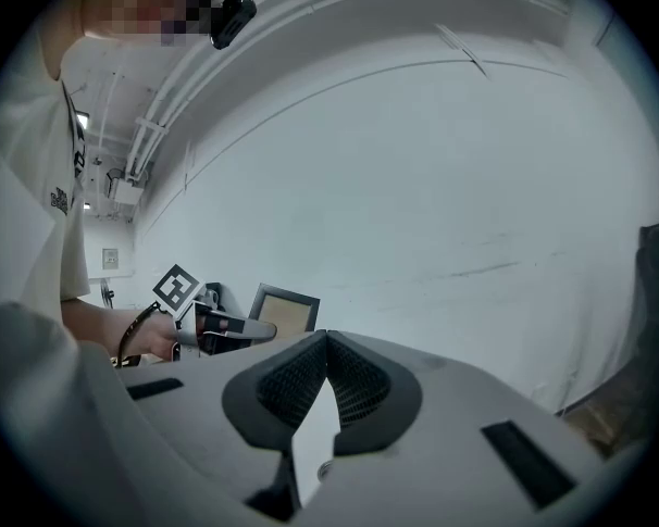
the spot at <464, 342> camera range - 0.523m
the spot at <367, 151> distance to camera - 0.615m
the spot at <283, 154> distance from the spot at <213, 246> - 0.799m
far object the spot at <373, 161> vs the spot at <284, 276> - the spot at <284, 276>
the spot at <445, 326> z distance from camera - 0.554m
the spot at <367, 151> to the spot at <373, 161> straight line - 0.058m
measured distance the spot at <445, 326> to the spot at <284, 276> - 0.753m
